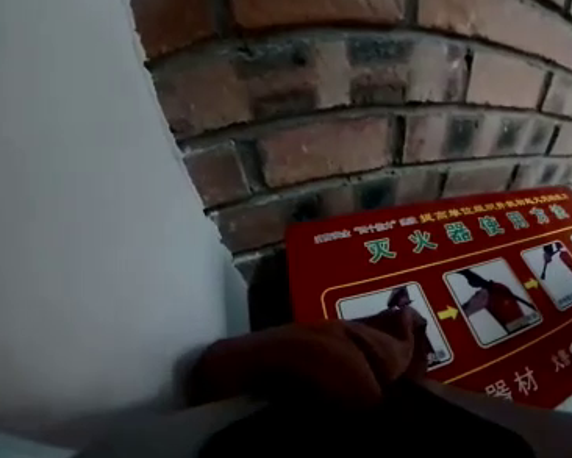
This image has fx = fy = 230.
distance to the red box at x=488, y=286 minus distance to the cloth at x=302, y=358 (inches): 1.9
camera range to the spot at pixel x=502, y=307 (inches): 4.3
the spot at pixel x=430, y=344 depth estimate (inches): 4.3
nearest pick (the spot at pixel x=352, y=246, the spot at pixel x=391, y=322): spot at pixel x=391, y=322
